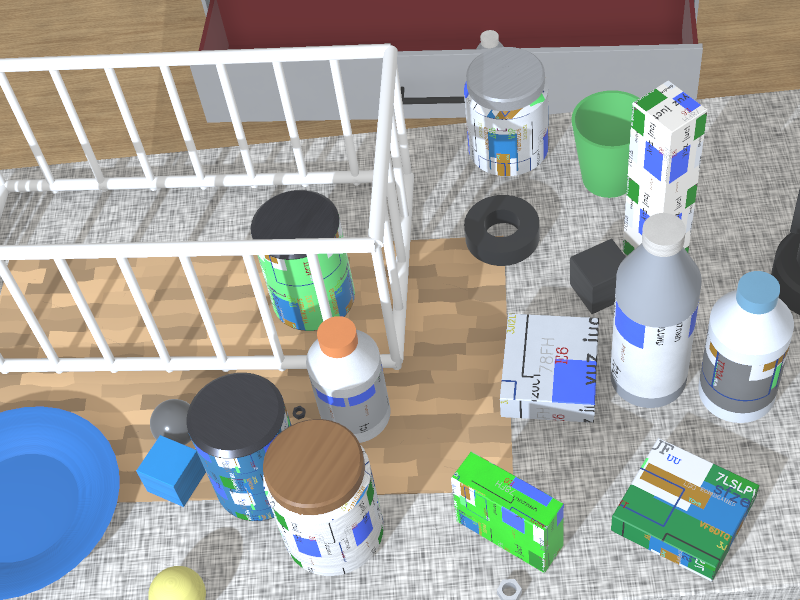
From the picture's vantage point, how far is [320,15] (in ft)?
7.454

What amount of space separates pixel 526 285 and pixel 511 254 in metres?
0.030

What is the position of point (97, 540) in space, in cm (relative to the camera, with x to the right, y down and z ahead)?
(-23.6, 18.8, 100.1)

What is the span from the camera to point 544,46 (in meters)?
2.262

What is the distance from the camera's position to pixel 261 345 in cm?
111.8

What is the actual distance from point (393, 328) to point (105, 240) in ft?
1.082

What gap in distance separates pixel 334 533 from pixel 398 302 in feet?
0.811

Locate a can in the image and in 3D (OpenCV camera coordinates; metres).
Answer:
[237, 438], at (-0.119, 0.101, 0.935)

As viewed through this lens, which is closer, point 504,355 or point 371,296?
point 504,355

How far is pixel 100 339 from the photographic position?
107.6 centimetres

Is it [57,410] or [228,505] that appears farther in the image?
[57,410]

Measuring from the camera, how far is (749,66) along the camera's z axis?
2.414 m

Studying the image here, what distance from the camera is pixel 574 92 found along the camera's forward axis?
2115mm

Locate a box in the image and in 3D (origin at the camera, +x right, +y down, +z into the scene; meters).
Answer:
[550, 368], at (0.122, 0.056, 1.040)

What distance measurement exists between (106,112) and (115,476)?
5.248 ft

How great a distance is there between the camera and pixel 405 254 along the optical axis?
3.732 ft

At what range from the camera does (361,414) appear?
3.338 ft

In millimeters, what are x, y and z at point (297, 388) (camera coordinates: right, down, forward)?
(-87, 75, 1088)

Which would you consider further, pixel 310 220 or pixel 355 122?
pixel 355 122
